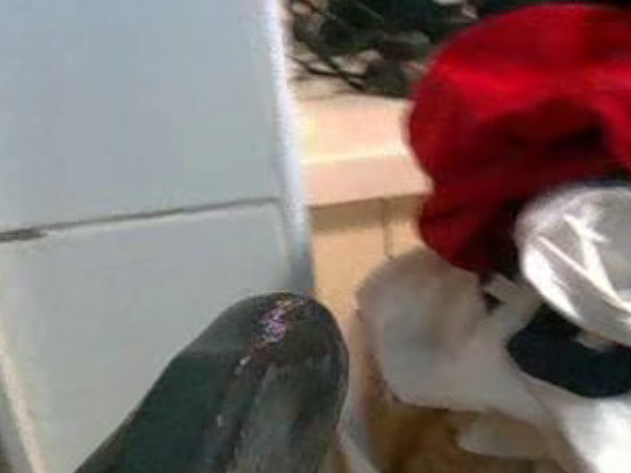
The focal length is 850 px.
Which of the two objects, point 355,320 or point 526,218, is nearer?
point 526,218

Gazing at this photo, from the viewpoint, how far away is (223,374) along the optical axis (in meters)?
0.077

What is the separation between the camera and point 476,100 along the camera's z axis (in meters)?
0.341

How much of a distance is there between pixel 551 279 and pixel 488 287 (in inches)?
1.78

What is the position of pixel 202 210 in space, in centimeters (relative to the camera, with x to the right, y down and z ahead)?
(-4.8, -1.1, 38.0)

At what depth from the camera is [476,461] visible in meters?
0.363

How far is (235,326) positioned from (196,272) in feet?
1.001

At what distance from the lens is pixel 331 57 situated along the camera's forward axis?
2.773 ft

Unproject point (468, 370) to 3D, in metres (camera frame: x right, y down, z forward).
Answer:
(0.062, 0.055, 0.337)

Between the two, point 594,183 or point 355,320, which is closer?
point 594,183

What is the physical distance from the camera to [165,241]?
15.01 inches

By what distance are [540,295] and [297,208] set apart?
131 millimetres

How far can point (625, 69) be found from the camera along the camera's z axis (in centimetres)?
32.5

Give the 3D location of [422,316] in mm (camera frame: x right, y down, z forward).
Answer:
(47, 36, 370)

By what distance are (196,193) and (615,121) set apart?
178 millimetres

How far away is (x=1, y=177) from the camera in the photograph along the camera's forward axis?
0.361 meters

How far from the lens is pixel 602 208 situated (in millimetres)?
303

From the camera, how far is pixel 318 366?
92mm

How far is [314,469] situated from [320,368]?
12 millimetres

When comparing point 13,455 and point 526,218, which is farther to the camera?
point 13,455

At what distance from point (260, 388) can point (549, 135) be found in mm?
264
